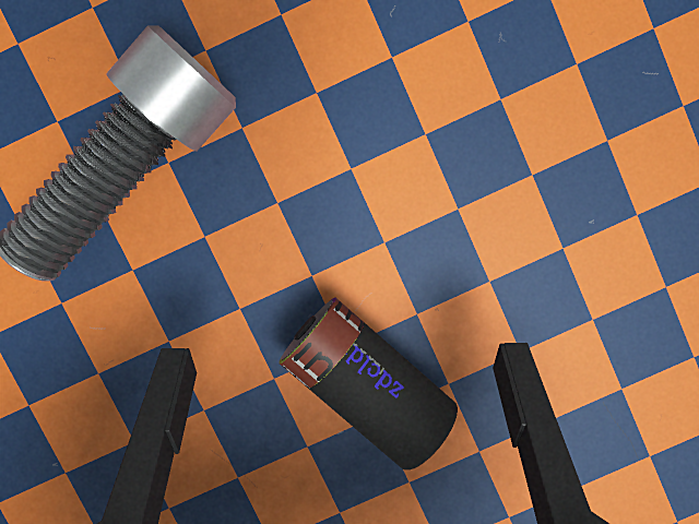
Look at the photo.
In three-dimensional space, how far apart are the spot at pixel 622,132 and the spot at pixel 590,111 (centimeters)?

1.2 cm

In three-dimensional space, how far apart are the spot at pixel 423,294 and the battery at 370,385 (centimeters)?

3.8 cm

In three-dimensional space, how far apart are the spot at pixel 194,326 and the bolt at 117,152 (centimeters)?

6.0 cm

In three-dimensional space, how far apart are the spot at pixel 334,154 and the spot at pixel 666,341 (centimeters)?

12.4 cm

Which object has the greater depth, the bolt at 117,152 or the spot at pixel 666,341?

the spot at pixel 666,341

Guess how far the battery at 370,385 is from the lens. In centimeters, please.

15.7 cm

